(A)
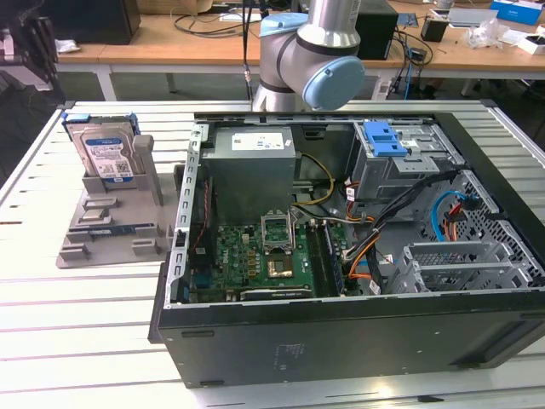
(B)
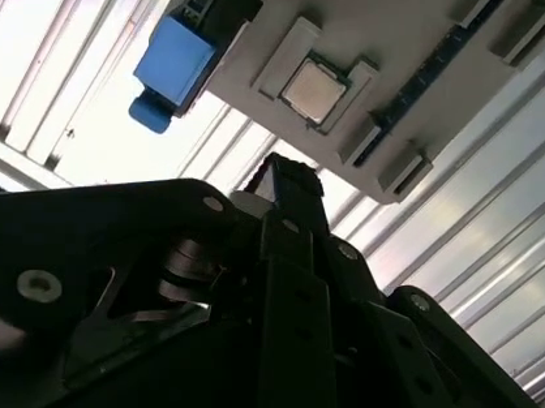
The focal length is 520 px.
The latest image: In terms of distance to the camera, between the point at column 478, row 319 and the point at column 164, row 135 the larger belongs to the point at column 478, row 319.
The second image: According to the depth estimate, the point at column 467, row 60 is 33.9 centimeters from the camera.
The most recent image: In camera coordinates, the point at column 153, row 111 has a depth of 19.5 centimeters.
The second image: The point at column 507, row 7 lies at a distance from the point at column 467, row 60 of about 3.7 centimeters.
